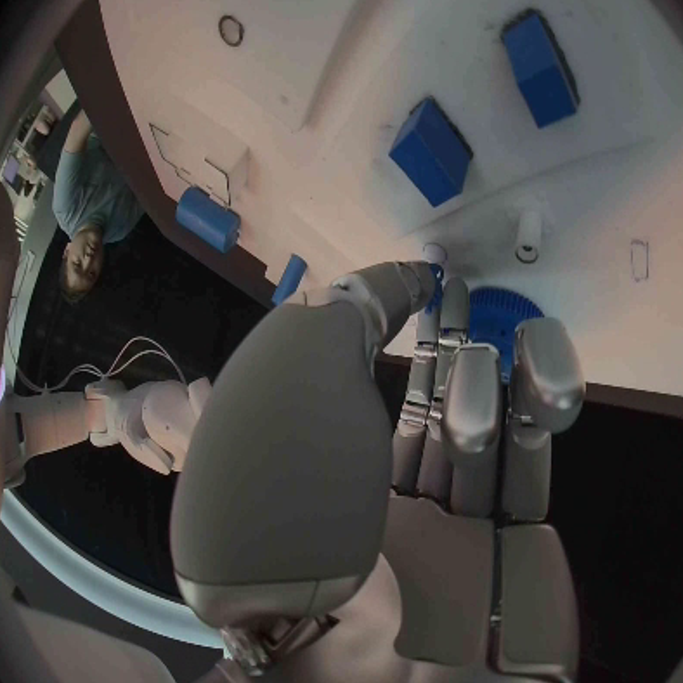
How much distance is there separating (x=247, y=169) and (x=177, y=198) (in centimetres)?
17.5

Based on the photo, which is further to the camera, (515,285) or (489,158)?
(515,285)

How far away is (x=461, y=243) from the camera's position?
0.10 meters

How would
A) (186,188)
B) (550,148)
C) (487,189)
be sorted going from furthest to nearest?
(186,188) > (487,189) > (550,148)

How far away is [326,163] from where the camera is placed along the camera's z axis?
105mm

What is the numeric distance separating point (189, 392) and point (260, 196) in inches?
9.61

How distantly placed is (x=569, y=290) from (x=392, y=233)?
0.10 meters

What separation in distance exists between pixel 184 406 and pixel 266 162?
0.914ft

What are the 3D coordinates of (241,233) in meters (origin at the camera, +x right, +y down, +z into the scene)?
(-0.111, -0.096, 0.240)

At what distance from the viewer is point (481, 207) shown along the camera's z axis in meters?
0.08

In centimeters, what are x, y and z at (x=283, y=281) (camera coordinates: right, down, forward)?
(-4.7, -3.9, 18.6)

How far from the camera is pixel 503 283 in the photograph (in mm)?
109

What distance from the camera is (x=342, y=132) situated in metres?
0.08

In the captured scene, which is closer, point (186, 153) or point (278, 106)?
point (278, 106)

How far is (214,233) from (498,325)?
23.3cm

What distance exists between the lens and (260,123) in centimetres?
10.1

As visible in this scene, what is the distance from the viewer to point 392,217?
0.11 meters

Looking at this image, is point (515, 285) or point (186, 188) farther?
point (186, 188)

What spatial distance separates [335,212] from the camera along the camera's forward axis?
13.8 centimetres

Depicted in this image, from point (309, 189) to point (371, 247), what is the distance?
50 mm

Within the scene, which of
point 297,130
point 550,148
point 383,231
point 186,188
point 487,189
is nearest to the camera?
point 550,148

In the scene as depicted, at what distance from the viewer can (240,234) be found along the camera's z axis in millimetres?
247

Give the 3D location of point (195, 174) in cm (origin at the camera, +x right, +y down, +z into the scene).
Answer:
(-11.1, -9.9, 14.2)
